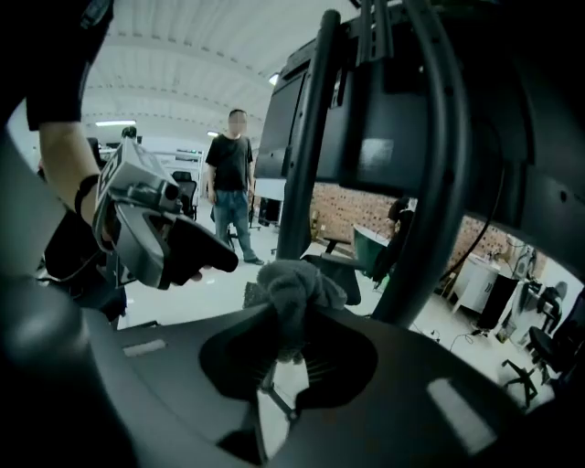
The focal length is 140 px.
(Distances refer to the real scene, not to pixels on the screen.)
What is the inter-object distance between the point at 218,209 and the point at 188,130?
4.244 metres

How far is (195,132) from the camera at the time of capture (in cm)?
327.2

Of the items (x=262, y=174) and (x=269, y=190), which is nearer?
(x=262, y=174)

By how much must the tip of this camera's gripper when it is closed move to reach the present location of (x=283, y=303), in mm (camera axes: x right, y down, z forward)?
(0, -3, -16)

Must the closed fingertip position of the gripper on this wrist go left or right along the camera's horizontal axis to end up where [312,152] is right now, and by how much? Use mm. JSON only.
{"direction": "right", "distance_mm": 40}

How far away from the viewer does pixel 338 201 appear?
2.886 metres

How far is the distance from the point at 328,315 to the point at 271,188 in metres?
2.718

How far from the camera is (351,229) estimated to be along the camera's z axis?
2.743 meters

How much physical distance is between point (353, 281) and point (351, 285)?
0.170 ft

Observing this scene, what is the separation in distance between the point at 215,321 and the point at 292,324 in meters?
0.053

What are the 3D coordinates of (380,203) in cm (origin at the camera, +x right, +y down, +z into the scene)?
(161.7, -54.9, 228.1)

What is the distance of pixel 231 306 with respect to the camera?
1.101m

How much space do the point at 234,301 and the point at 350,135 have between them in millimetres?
1423

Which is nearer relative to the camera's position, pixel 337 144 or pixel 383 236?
pixel 337 144

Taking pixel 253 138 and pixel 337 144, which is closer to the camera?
pixel 337 144

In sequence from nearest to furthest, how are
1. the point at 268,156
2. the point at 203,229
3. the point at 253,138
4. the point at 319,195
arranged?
1. the point at 203,229
2. the point at 268,156
3. the point at 319,195
4. the point at 253,138

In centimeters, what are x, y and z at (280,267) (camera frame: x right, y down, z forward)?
(-1.0, 2.6, 10.4)

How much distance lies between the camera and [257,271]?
1699 mm

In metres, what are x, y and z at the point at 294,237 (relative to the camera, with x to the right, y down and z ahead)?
(0.003, 0.008, 0.265)

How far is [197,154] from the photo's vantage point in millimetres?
3598

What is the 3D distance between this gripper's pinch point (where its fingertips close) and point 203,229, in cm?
12.4

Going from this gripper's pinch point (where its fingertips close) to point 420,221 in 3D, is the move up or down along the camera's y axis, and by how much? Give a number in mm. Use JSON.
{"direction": "up", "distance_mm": 65}

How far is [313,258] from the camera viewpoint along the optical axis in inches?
46.86

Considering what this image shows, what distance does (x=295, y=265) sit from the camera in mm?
105

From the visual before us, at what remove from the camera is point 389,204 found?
2.169 metres

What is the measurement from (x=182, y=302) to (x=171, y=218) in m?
1.335

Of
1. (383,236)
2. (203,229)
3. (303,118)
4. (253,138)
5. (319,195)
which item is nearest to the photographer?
(203,229)
